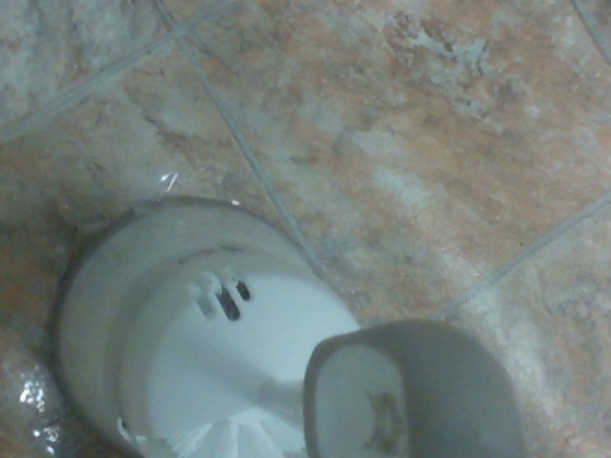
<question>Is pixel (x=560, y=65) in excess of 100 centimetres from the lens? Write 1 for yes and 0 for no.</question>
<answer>0</answer>
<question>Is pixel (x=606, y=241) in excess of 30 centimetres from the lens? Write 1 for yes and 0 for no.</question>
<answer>1</answer>
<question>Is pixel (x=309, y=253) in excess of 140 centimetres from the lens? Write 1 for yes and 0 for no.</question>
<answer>0</answer>
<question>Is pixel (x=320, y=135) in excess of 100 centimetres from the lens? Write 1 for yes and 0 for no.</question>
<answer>0</answer>
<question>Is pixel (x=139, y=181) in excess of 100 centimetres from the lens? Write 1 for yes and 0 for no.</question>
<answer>0</answer>
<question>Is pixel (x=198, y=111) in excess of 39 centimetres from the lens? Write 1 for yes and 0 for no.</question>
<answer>1</answer>
